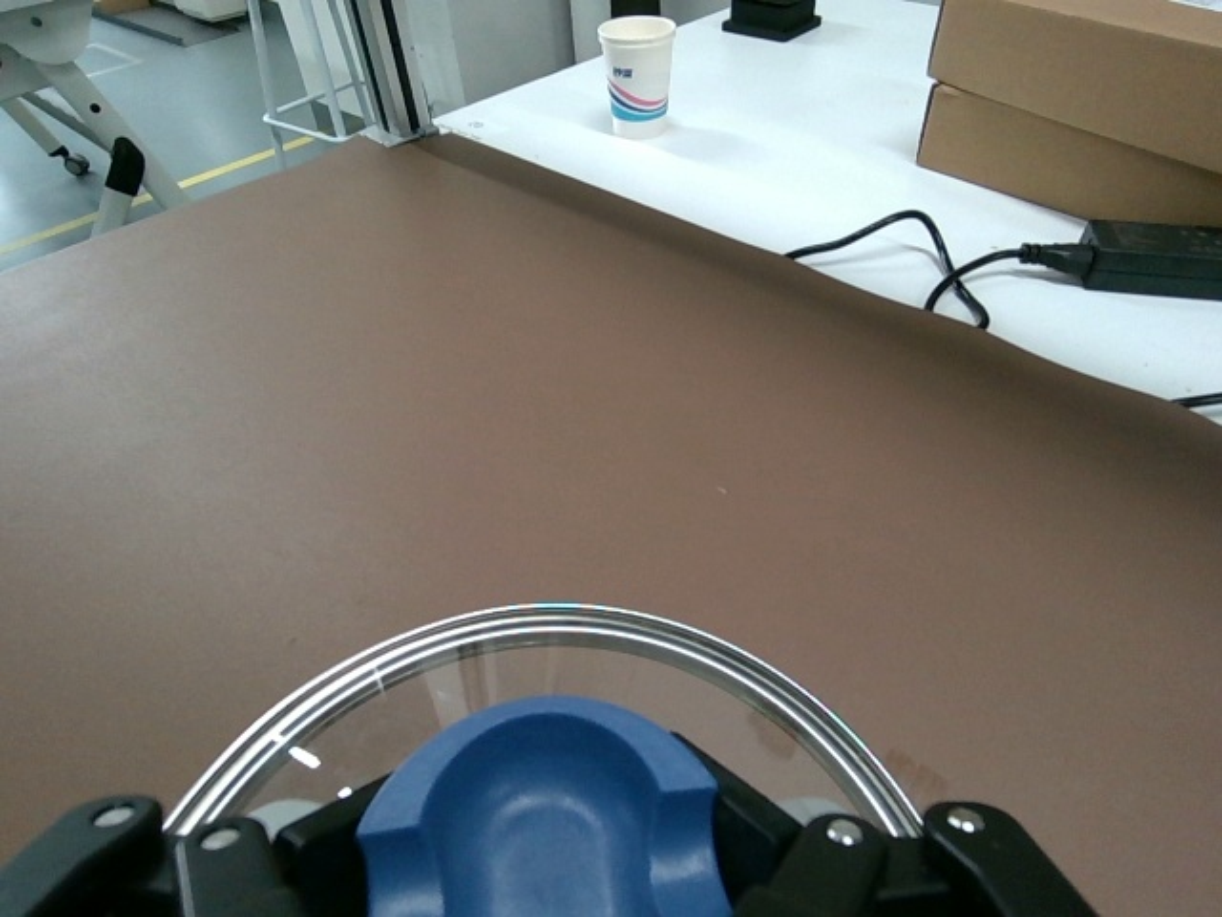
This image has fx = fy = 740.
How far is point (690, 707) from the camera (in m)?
0.28
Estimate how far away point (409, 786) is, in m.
0.12
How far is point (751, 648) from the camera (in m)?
0.31
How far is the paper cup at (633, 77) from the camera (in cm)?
69.1
